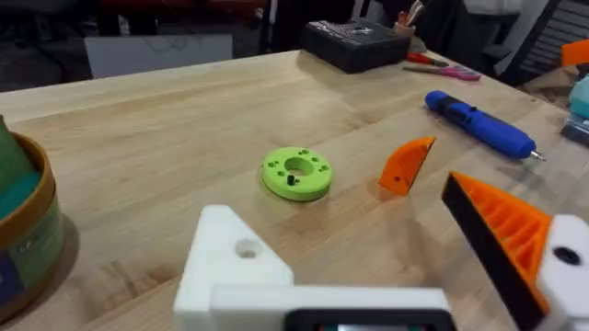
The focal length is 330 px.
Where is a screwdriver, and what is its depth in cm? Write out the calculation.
Position in the image: (503, 137)
Edges: (479, 139), (492, 116)
Apparent size = √((492 - 479)² + (139 - 116)²) = 26 px
Physical size ≈ 4.4 cm
Distance from the camera = focal length × physical size / apparent size = 330 × 4.4 / 26 = 55.8 cm
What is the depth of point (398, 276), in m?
0.344
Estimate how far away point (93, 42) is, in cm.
134.9
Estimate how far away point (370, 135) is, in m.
0.555
